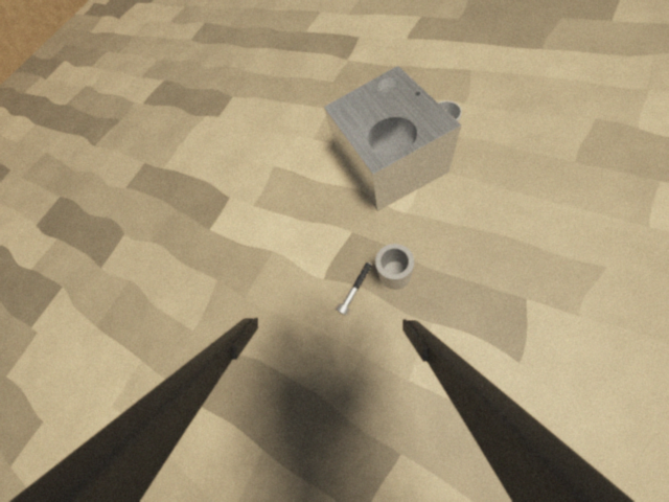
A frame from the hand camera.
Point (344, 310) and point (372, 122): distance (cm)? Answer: 18
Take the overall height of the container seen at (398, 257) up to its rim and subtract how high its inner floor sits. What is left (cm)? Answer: 3
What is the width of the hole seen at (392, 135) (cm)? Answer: 5
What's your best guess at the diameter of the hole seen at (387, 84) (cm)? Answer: 2
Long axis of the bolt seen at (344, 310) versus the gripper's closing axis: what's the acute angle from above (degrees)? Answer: 59
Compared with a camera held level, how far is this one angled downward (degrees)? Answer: 65
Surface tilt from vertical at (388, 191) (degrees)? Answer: 0
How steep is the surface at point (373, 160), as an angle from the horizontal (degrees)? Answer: 0
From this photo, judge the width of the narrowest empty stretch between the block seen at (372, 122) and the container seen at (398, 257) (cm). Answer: 6
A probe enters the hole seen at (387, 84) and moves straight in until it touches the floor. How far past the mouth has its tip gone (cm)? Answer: 1
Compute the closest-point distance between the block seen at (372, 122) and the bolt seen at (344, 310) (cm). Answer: 6
